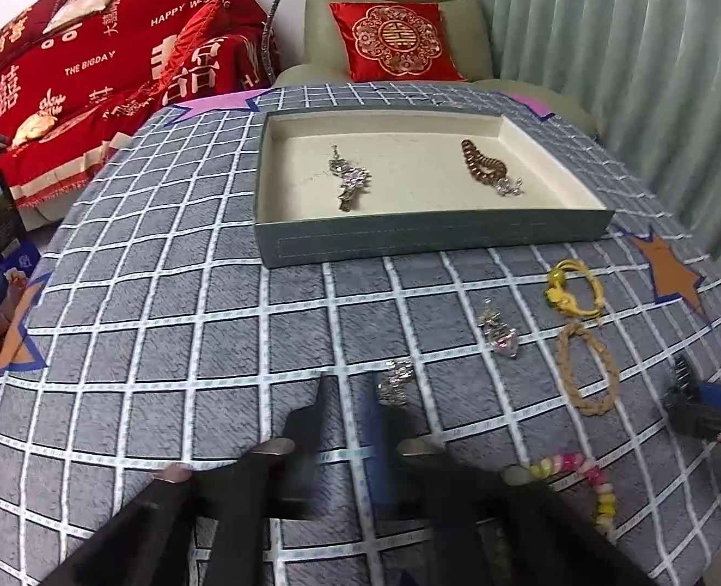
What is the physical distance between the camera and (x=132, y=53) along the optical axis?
37.76 inches

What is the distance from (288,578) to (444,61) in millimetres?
1300

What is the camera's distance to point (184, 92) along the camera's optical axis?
73.8 cm

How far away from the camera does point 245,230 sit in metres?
0.233

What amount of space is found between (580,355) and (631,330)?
0.213 ft

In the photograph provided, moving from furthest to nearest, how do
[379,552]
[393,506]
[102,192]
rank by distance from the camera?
[102,192] → [379,552] → [393,506]

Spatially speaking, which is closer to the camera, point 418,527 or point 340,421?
point 418,527

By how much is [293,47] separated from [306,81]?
36.04 inches

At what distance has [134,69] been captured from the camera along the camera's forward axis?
1000 millimetres

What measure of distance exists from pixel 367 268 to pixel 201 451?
14.3 centimetres

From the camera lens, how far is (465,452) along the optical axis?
13.8cm

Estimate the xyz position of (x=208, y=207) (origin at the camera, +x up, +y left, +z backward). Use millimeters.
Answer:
(71, 126, -252)

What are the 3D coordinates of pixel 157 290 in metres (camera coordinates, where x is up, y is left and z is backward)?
(0.002, 0.133, -0.192)

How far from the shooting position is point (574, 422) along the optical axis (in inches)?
5.70

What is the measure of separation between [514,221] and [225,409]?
213 millimetres

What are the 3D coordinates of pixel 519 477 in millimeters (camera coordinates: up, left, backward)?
(-47, -41, -70)

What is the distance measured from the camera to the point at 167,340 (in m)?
0.169

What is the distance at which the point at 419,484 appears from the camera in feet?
0.239

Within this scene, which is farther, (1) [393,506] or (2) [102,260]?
(2) [102,260]

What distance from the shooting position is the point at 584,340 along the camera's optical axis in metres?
0.180

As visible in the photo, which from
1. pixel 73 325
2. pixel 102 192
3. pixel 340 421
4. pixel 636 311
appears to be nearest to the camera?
pixel 340 421

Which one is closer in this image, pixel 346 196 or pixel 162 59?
pixel 346 196

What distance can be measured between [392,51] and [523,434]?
116.2 centimetres
